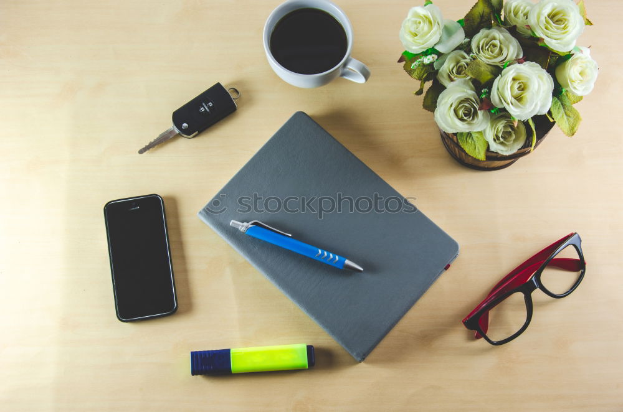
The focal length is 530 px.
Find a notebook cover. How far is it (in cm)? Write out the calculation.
Pixel: (338, 231)
Edge pixels: (250, 160), (411, 305)
Size in the image = √((411 - 250)² + (305 - 160)²) = 217 px
True size ≈ 21.5 cm
Distance from the camera = focal length × true size / size in the image = 530 × 21.5 / 217 = 52.5 cm
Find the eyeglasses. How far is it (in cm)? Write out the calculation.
Pixel: (521, 286)
Edge pixels: (475, 335), (581, 245)
Size in the image = √((581 - 475)² + (335 - 245)²) = 139 px
True size ≈ 13.9 cm
Distance from the camera = focal length × true size / size in the image = 530 × 13.9 / 139 = 53.0 cm
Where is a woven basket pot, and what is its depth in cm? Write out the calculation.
Pixel: (493, 155)
Edge pixels: (453, 157), (549, 132)
Size in the image = √((549 - 453)² + (157 - 132)²) = 99 px
True size ≈ 9.6 cm
Distance from the camera = focal length × true size / size in the image = 530 × 9.6 / 99 = 51.4 cm
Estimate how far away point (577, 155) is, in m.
0.550
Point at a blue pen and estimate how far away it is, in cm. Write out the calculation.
Pixel: (293, 244)
Edge pixels: (232, 220), (362, 270)
Size in the image = √((362 - 232)² + (270 - 220)²) = 139 px
True size ≈ 13.4 cm
Distance from the camera = focal length × true size / size in the image = 530 × 13.4 / 139 = 51.1 cm
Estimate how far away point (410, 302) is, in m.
0.517
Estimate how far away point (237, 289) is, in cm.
53.8
